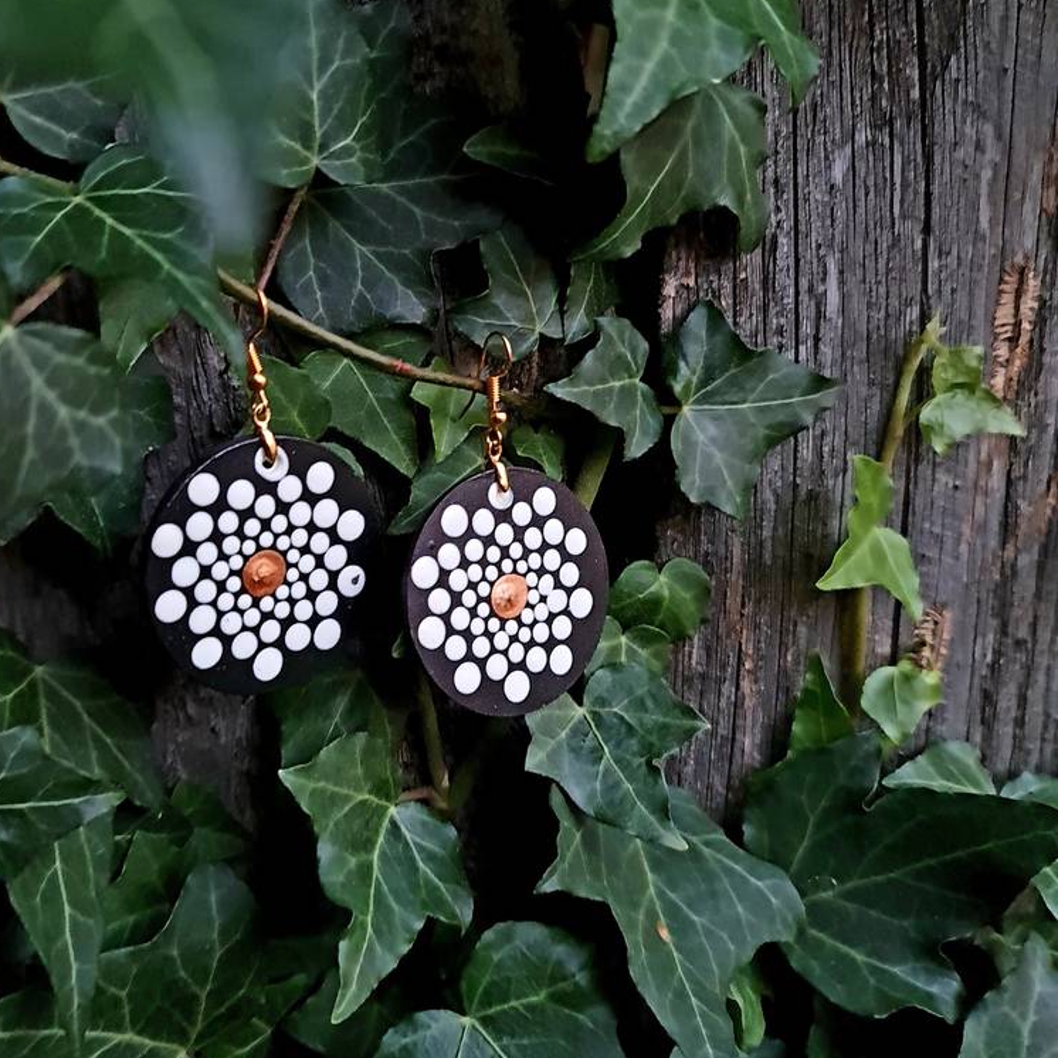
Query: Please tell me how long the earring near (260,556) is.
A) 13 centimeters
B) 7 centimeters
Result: B
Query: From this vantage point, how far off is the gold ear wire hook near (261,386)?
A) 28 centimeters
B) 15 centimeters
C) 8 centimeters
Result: A
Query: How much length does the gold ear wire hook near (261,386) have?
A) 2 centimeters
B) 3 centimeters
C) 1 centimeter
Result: B
